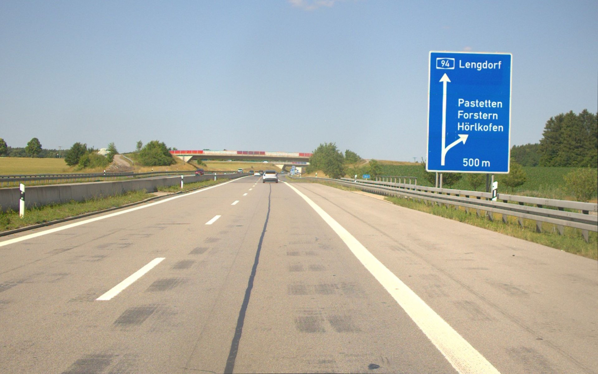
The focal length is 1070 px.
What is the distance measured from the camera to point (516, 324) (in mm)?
10899

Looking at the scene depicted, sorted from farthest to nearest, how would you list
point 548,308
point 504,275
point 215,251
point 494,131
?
point 494,131 → point 215,251 → point 504,275 → point 548,308

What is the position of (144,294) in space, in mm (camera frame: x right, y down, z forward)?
(-1913, 1386, 13367)

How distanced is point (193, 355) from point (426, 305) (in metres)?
4.34

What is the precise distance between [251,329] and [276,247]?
11.2 m

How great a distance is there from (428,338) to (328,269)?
7004 mm

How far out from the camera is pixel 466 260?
61.9ft

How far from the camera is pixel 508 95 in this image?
49843mm

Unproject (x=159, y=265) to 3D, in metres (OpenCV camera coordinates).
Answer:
(-2.25, 1.34, 17.56)

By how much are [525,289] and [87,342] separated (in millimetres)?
6673

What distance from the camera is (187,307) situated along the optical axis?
40.3 ft

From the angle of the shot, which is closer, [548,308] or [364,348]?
[364,348]

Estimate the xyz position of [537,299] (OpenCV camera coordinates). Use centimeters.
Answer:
(296, 141, 1310)

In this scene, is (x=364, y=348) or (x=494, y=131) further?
(x=494, y=131)

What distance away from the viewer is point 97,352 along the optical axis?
29.9 ft

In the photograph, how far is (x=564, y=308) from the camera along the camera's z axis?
1212 cm

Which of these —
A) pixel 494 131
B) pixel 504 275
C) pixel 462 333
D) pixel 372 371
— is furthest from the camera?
pixel 494 131

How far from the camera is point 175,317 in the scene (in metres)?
11.3

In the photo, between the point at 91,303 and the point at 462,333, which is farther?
the point at 91,303

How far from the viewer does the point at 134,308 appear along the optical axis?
39.3 feet

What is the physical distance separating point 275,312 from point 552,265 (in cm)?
745

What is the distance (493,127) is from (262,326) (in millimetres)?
40481

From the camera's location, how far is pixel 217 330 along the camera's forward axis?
10.4 meters
